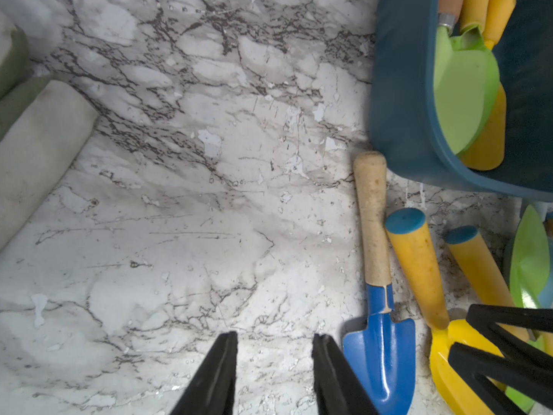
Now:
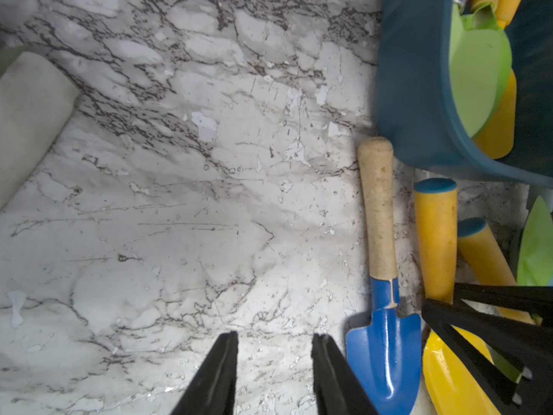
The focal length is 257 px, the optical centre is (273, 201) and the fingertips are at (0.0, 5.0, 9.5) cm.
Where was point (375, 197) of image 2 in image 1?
[369, 207]
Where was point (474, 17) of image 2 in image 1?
[462, 38]
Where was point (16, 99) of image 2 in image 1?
[43, 122]
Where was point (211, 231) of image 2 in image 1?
[215, 240]
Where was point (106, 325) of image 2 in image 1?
[119, 326]
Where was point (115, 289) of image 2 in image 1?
[127, 293]
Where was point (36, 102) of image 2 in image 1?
[61, 123]
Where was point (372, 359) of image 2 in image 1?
[368, 362]
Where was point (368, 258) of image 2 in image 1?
[364, 265]
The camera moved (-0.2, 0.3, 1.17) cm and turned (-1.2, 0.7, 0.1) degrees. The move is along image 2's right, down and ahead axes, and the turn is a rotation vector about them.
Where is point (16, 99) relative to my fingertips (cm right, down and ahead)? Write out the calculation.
Same point in image 1: (43, 122)
Lens distortion: small
With the camera's turn undone = (43, 122) rotated by (1.2, -0.7, -0.1) degrees = (36, 116)
Shift in x = 36 - 16 = 20 px
Pixels from centre = 36 - 273 = -237 px
Depth = (focal length * move right - pixels from centre * move ahead) / shift = (257 * (-0.2) - (-237) * 1.17) / 20 = (-51.4 - (-277.29)) / 20 = 225.89 / 20 = 11.3 cm
Right of the camera ≈ -11.4 cm
Down from the camera ≈ -4.2 cm
Offset = (right, down, depth) - fingertips = (-11.4, -4.2, 11.3) - (0.0, 5.0, 9.5) = (-11.4, -9.2, 1.8) cm
If I closed now, would that point be between the fingertips? no
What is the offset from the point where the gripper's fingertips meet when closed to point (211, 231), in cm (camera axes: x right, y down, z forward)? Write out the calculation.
Same point in image 1: (215, 240)
Lens distortion: small
With the camera's turn undone = (215, 240) rotated by (1.2, -0.7, -0.1) degrees = (212, 235)
Shift in y = 235 - 231 = 4 px, too small to triangulate
Estimated depth ≈ 15.4 cm
Right of the camera = (x - centre x) * depth / focal length = (211 - 273) * 15.4 / 257 = -3.7 cm
Down from the camera = (y - centre y) * depth / focal length = (231 - 201) * 15.4 / 257 = 1.8 cm
Offset = (right, down, depth) - fingertips = (-3.7, 1.8, 15.4) - (0.0, 5.0, 9.5) = (-3.7, -3.2, 5.9) cm
If I closed now, would that point be between the fingertips? no
